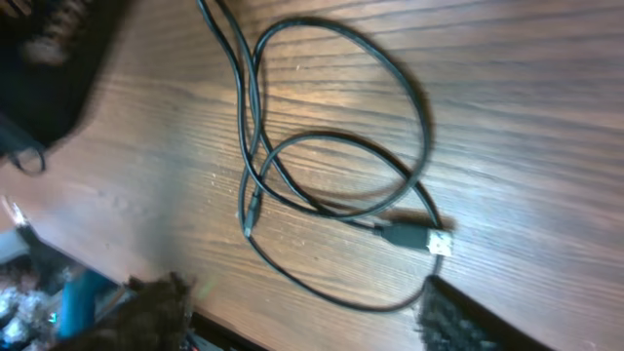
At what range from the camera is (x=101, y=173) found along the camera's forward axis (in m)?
0.41

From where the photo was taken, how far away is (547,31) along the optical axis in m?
0.12

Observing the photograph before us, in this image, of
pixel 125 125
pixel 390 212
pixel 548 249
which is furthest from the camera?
pixel 125 125

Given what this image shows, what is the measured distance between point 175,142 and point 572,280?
0.30 m

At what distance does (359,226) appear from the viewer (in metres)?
0.23

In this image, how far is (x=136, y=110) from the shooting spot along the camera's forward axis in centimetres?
29.6

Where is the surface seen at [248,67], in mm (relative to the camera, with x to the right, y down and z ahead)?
(-40, -70, 206)

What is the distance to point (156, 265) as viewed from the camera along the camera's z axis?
479mm

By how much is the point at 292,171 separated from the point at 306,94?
0.06 meters

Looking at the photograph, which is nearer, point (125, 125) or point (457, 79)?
point (457, 79)

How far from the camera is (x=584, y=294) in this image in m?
0.17

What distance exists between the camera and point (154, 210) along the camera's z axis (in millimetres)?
384

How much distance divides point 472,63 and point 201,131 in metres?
0.20

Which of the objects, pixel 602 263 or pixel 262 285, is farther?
pixel 262 285

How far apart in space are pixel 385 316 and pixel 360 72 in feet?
0.67

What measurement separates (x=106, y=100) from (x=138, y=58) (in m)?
0.09

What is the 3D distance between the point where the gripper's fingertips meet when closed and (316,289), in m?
0.22

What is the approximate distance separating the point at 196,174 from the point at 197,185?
0.01m

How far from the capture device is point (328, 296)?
29.5cm

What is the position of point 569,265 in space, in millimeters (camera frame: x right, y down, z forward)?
(140, 49, 168)

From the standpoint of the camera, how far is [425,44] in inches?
5.86

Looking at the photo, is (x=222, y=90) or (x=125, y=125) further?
(x=125, y=125)

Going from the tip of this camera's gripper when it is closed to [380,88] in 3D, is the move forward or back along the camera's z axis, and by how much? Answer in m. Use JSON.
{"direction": "forward", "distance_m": 0.075}

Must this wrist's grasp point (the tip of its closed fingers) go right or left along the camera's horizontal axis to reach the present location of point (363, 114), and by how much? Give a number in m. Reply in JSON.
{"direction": "right", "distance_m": 0.032}

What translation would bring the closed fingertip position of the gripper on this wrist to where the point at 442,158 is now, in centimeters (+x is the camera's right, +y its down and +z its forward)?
(7.3, -4.4, 7.9)

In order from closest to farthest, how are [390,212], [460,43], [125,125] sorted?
[460,43]
[390,212]
[125,125]

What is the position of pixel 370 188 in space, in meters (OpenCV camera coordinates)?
(0.040, 0.009, 0.208)
